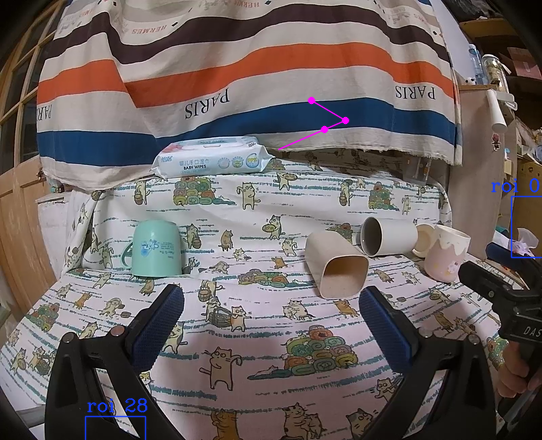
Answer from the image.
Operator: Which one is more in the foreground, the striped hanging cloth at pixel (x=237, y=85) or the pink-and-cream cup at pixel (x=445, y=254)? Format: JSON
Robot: {"answer": "pink-and-cream cup"}
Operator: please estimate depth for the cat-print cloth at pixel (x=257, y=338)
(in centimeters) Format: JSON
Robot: {"answer_cm": 20}
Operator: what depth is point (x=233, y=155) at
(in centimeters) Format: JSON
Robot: {"answer_cm": 33}
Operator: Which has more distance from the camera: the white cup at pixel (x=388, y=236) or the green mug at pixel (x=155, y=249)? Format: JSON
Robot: {"answer": "white cup"}
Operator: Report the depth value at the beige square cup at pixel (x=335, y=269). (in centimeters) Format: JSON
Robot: {"answer_cm": 31}
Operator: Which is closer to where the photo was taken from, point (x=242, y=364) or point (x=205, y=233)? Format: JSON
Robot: {"answer": "point (x=242, y=364)"}
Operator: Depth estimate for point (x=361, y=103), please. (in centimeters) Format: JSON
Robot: {"answer_cm": 33}
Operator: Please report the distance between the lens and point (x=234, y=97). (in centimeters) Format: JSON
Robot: {"answer_cm": 36}
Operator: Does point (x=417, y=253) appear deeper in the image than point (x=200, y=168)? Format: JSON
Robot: {"answer": true}
